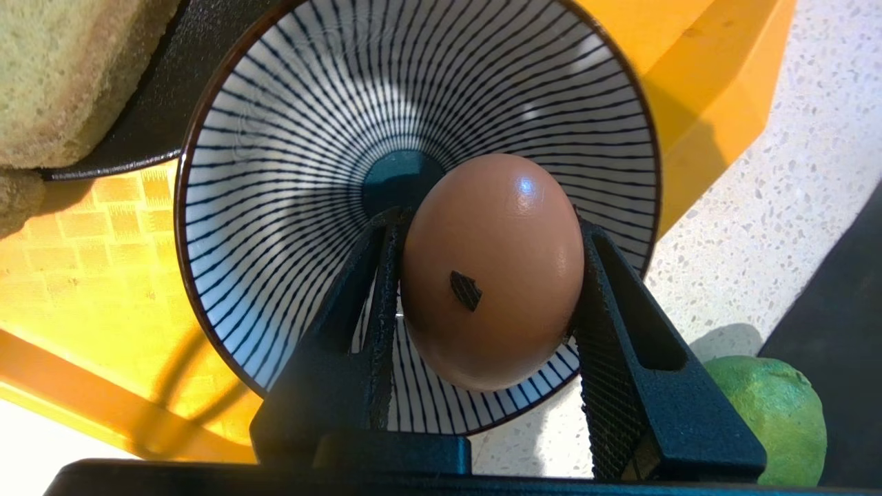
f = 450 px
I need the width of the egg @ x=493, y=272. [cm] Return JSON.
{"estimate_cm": 4.0}
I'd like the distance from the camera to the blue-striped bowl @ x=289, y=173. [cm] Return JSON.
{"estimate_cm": 11.4}
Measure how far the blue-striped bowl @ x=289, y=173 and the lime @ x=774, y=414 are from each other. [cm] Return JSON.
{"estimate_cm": 21.1}
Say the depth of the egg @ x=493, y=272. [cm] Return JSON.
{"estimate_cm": 8.9}
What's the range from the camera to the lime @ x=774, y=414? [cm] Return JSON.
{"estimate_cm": 18.4}
